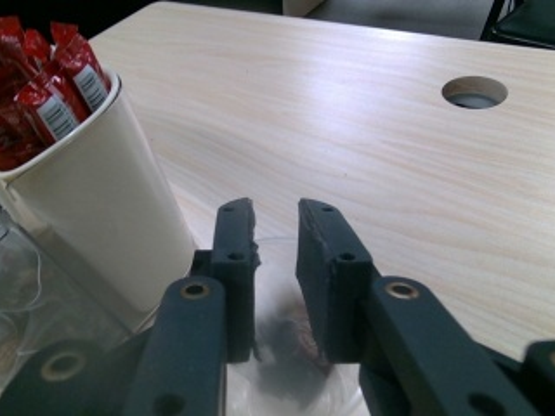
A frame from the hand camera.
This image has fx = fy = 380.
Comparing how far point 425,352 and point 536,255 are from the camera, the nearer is point 425,352.
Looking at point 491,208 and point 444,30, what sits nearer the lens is point 491,208.
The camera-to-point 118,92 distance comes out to 6.4 inches.
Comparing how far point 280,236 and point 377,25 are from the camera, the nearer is point 280,236.
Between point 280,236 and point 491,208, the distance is 5.5 inches.
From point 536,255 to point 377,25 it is 69.5 inches.
